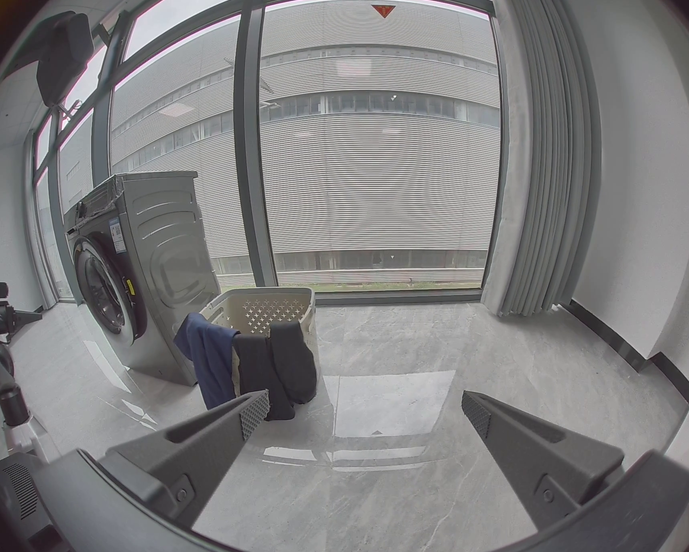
Taking the spot at pixel 508,389 as the reference, how far behind it is the spot at pixel 421,173 in depth in inches? Reply in plain English. -> Estimated 18.5 in.
In terms of distance to the camera, which is greater: the spot at pixel 394,380 or the spot at pixel 479,218? Reply in plain English. -> the spot at pixel 479,218
Looking at this photo, what's the depth of the spot at pixel 250,225 in inches? Reply in plain English. -> 42.0 in, roughly.
I'm trying to figure out if the spot at pixel 257,320 or the spot at pixel 378,146 is closer to the camera. Which? Reply in plain English. -> That's the spot at pixel 257,320.
If you measured straight from the spot at pixel 250,225 to the spot at pixel 257,320 with a ruler, what would you get in inches? Reply in plain English. -> 21.1 in
How far would I have to move to get from the spot at pixel 508,389 to the spot at pixel 394,380 in a straight line in inches? Reply in plain English. -> Estimated: 18.0 in.
